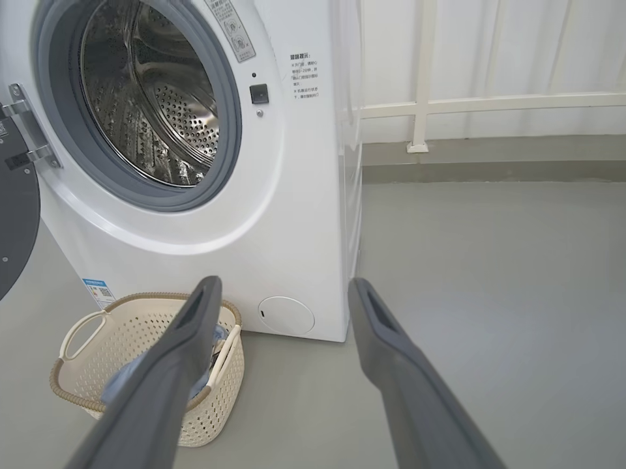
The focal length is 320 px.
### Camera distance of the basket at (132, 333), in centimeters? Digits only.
58.8

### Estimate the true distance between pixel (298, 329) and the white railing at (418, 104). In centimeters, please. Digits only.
88.1

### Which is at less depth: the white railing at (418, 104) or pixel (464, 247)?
pixel (464, 247)

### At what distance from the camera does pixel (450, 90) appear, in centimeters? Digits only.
114.3

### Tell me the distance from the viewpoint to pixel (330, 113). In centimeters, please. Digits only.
37.0

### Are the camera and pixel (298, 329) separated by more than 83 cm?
No.

